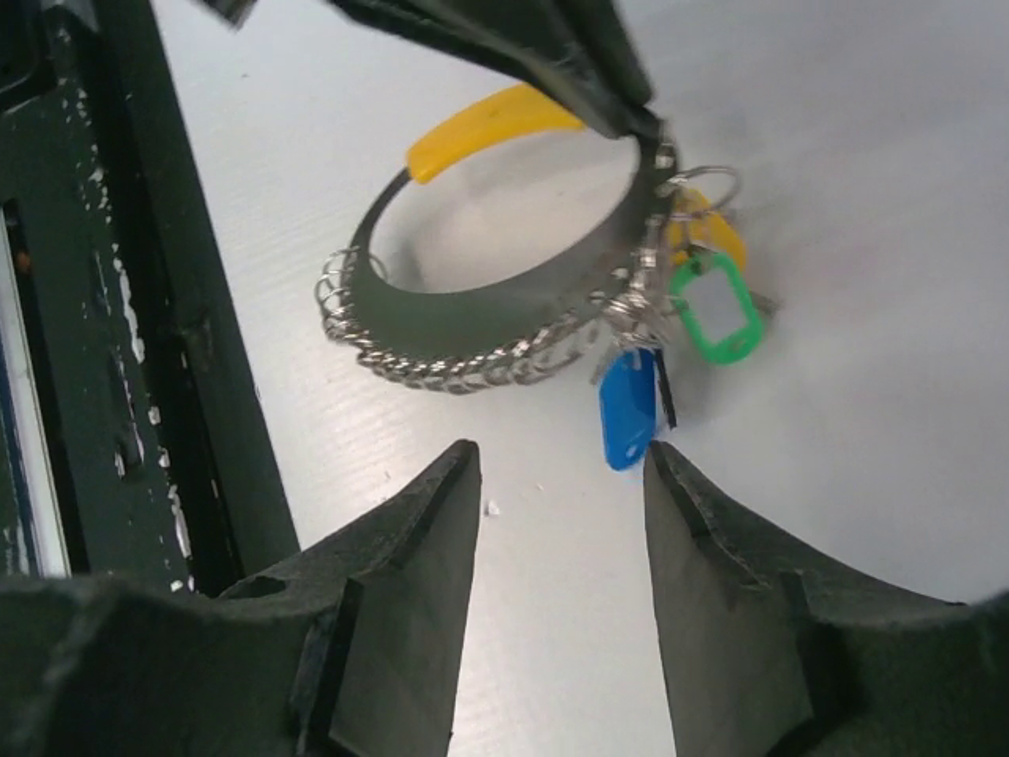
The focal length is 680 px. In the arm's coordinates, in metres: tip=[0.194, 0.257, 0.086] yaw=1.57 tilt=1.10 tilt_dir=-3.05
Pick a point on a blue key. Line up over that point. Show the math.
Blue key: at (626, 410)
Spot straight below the gripper: (607, 478)
Offset right in the picture ≈ 0.009 m
Offset up in the picture ≈ 0.019 m
Picture right, in the arm's axes = (cos(yaw), sin(yaw)) = (cos(1.57), sin(1.57)) = (0.001, 1.000)
Picture up, in the arm's axes = (-sin(yaw), cos(yaw)) = (-1.000, 0.001)
Move = offset right * picture right + offset up * picture up = 0.009 * (0.001, 1.000) + 0.019 * (-1.000, 0.001) = (-0.019, 0.009) m
New position = tip + move = (0.194, 0.257) + (-0.019, 0.009) = (0.175, 0.266) m
Length of the move = sqrt((-0.019)^2 + 0.009^2) = 0.021 m
Lined up to begin with (within 0.02 m)? 0.021 >= 0.02, so no
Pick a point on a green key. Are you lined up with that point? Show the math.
Green key: at (719, 311)
Spot straight below the gripper: (607, 478)
Offset right in the picture ≈ 0.039 m
Offset up in the picture ≈ 0.050 m
Picture right, in the arm's axes = (cos(yaw), sin(yaw)) = (cos(1.57), sin(1.57)) = (0.001, 1.000)
Picture up, in the arm's axes = (-sin(yaw), cos(yaw)) = (-1.000, 0.001)
Move = offset right * picture right + offset up * picture up = 0.039 * (0.001, 1.000) + 0.050 * (-1.000, 0.001) = (-0.050, 0.039) m
New position = tip + move = (0.194, 0.257) + (-0.050, 0.039) = (0.144, 0.296) m
Length of the move = sqrt((-0.050)^2 + 0.039^2) = 0.063 m
Lined up (within 0.02 m)? 0.063 >= 0.02, so no
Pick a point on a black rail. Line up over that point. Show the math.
Black rail: at (52, 316)
Spot straight below the gripper: (607, 478)
Offset right in the picture ≈ -0.225 m
Offset up in the picture ≈ 0.068 m
Picture right, in the arm's axes = (cos(yaw), sin(yaw)) = (cos(1.57), sin(1.57)) = (0.001, 1.000)
Picture up, in the arm's axes = (-sin(yaw), cos(yaw)) = (-1.000, 0.001)
Move = offset right * picture right + offset up * picture up = -0.225 * (0.001, 1.000) + 0.068 * (-1.000, 0.001) = (-0.068, -0.225) m
New position = tip + move = (0.194, 0.257) + (-0.068, -0.225) = (0.126, 0.032) m
Length of the move = sqrt((-0.068)^2 + (-0.225)^2) = 0.235 m
Lined up to begin with (within 0.02 m)? 0.235 >= 0.02, so no
